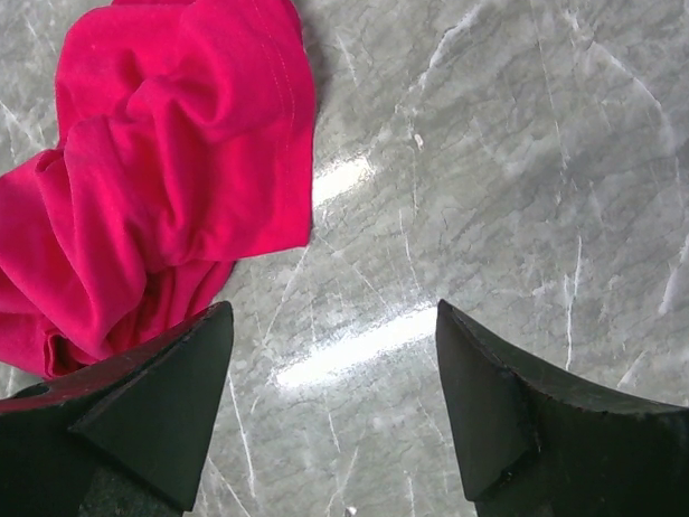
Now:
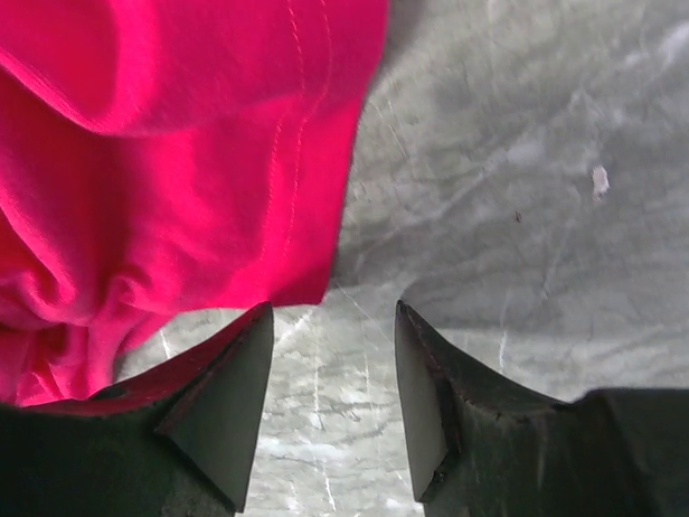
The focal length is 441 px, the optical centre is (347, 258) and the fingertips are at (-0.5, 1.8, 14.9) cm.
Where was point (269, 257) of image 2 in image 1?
[277, 218]
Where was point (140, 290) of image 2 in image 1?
[210, 241]
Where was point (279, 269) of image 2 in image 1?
[282, 225]
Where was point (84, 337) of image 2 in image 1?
[172, 286]
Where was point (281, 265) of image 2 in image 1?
[283, 223]
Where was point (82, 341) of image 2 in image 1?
[170, 290]
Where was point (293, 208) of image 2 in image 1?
[287, 186]
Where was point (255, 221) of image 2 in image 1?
[269, 195]
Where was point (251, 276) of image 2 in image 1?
[268, 231]
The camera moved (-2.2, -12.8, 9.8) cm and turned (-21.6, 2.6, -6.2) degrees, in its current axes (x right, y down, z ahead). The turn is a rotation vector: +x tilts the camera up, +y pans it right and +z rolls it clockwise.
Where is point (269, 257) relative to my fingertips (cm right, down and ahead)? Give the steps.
Match in image 1: (277, 218)
Lens distortion: small
With the camera's turn undone = (277, 218) rotated by (21.6, -2.6, 6.2) degrees = (262, 24)
Shift in y = 24 - 257 = -233 px
Pixels from centre = 24 - 258 = -234 px
Depth = (focal length * move down - pixels from centre * move ahead) / shift = (441 * (-12.8) - (-234) * 9.8) / (-233) = (-5644.8 - (-2293.2)) / (-233) = -3351.6 / (-233) = 14.4 cm
Right of the camera = (x - centre x) * depth / focal length = (269 - 347) * 14.4 / 441 = -2.5 cm
Down from the camera = (y - centre y) * depth / focal length = (257 - 258) * 14.4 / 441 = 0.0 cm
From the fingertips = (right, down, depth) - fingertips = (-2.5, 0.0, 14.4) - (-0.5, 1.8, 14.9) = (-2.0, -1.8, -0.5) cm
Would closing now pinch that exact spot? maybe
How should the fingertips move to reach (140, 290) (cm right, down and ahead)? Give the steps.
Match in image 1: (210, 241)
Lens distortion: small
With the camera's turn undone = (210, 241) rotated by (21.6, -2.6, 6.2) degrees = (185, 43)
Shift in y = 43 - 290 = -247 px
Pixels from centre = 43 - 258 = -215 px
Depth = (focal length * move down - pixels from centre * move ahead) / shift = (441 * (-12.8) - (-215) * 9.8) / (-247) = (-5644.8 - (-2107)) / (-247) = -3537.8 / (-247) = 14.3 cm
Right of the camera = (x - centre x) * depth / focal length = (140 - 347) * 14.3 / 441 = -6.7 cm
Down from the camera = (y - centre y) * depth / focal length = (290 - 258) * 14.3 / 441 = 1.0 cm
From the fingertips = (right, down, depth) - fingertips = (-6.7, 1.0, 14.3) - (-0.5, 1.8, 14.9) = (-6.2, -0.8, -0.6) cm
Would closing now pinch that exact spot? no
